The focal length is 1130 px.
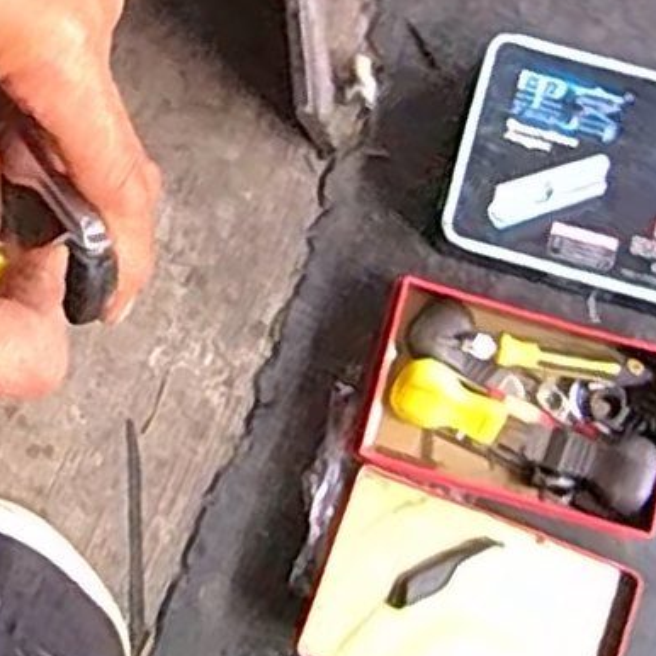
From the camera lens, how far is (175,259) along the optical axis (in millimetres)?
612

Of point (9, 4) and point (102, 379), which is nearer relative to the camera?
point (9, 4)

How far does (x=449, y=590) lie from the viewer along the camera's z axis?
0.57 metres

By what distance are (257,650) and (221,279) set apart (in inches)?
7.52

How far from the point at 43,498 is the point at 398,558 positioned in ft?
0.61

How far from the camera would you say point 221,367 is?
1.993 feet

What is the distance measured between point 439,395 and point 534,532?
0.281 feet

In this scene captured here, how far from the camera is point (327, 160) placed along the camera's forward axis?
0.61m

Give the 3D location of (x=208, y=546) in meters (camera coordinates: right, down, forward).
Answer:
(-0.062, 0.112, 0.595)

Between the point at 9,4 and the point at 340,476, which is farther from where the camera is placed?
the point at 340,476

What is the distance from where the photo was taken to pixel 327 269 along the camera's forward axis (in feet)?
1.99

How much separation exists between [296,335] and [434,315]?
75mm

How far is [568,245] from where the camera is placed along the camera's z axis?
561 mm

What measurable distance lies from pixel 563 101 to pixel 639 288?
10.1cm

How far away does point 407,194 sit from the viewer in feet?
1.97

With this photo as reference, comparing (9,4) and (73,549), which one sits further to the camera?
(73,549)

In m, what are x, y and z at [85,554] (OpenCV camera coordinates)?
(-0.125, 0.116, 0.594)

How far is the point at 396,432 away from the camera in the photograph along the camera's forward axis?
59.0 cm

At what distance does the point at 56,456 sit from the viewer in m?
0.60

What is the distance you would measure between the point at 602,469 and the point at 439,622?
110mm

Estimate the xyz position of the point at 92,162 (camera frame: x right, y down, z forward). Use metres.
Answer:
(-0.062, -0.043, 0.291)
